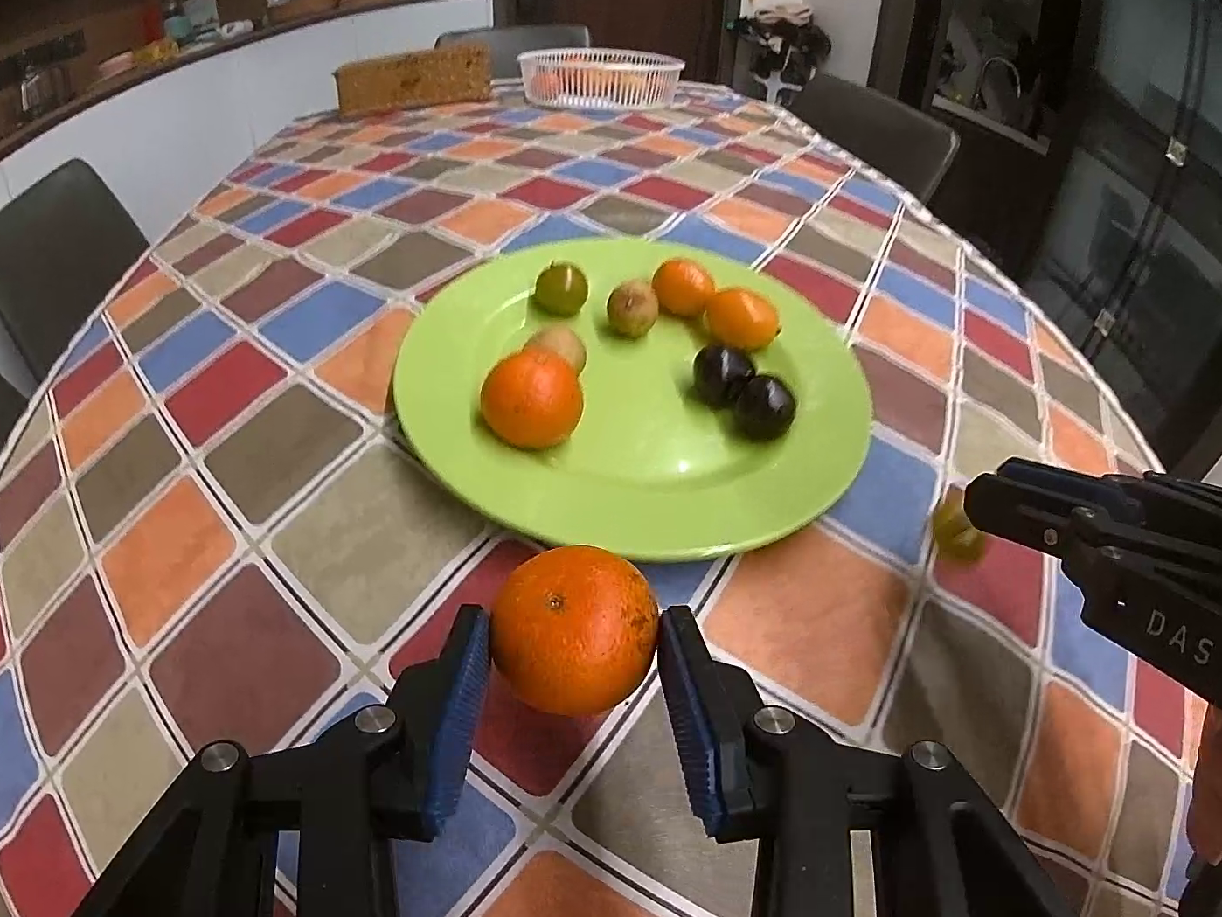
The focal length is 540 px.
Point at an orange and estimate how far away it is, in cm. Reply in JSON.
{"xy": [577, 613], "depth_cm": 10.9}
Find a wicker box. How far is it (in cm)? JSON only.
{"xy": [436, 76], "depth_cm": 64.8}
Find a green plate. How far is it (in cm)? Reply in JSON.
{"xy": [655, 475], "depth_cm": 20.9}
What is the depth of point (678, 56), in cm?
173.8
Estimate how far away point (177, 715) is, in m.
0.144
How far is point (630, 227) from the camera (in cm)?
36.0
